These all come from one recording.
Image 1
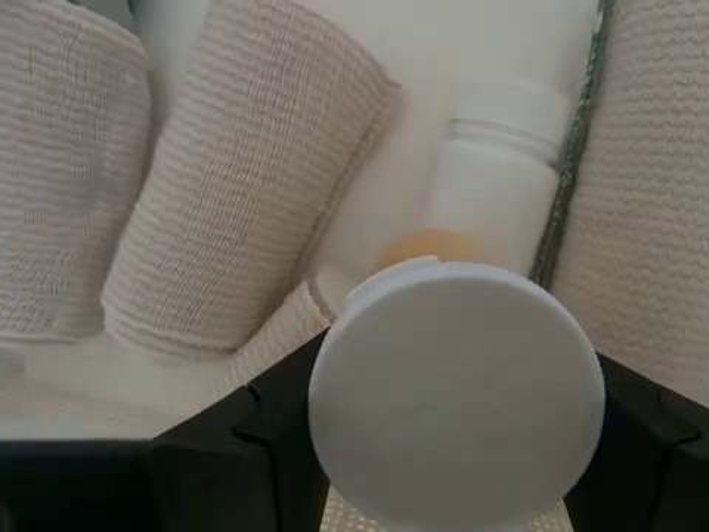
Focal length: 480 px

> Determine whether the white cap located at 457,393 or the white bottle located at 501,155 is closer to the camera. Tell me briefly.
The white cap.
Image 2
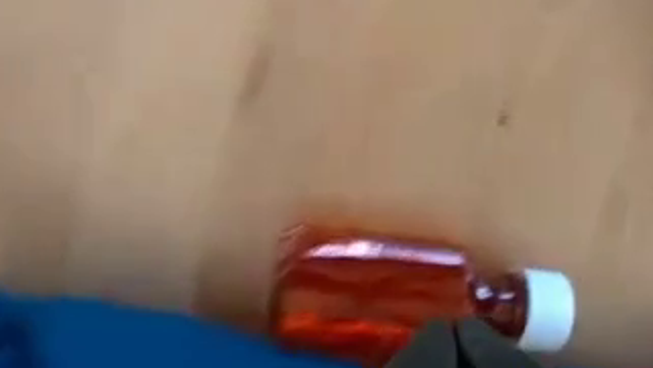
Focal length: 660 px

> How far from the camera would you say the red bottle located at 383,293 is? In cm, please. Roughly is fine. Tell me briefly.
22 cm from the camera.
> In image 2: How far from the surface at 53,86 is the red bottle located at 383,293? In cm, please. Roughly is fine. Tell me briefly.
roughly 13 cm
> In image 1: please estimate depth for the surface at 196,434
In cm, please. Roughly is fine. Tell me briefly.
Maybe 6 cm.
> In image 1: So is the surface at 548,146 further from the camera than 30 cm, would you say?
no
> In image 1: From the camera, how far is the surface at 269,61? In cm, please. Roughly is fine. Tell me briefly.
13 cm, roughly.
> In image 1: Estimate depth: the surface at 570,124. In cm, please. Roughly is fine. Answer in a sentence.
The depth is 14 cm.
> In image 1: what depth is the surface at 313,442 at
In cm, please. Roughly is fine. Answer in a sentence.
It's about 7 cm away.
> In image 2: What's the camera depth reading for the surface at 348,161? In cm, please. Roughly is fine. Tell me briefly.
24 cm.
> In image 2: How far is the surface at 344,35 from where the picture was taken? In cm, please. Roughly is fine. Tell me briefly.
Estimated at 23 cm.
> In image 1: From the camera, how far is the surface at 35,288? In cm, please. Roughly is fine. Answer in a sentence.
The depth is 15 cm.
